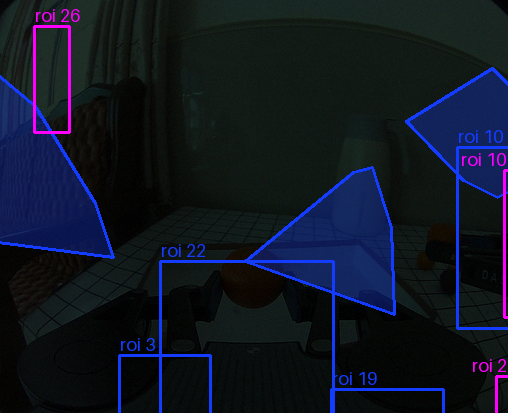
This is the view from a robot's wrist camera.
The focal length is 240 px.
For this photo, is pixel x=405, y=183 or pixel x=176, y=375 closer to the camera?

Pixel x=176, y=375.

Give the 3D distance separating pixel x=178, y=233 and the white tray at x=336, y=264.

0.338 m.

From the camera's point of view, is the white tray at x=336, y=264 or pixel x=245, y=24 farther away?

Pixel x=245, y=24.

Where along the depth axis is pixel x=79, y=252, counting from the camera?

0.542 m.

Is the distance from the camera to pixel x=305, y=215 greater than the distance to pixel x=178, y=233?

Yes.

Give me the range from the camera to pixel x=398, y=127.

0.538 m.

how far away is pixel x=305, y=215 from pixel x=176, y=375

0.641 m.

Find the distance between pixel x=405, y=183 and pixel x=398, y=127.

0.155 m.

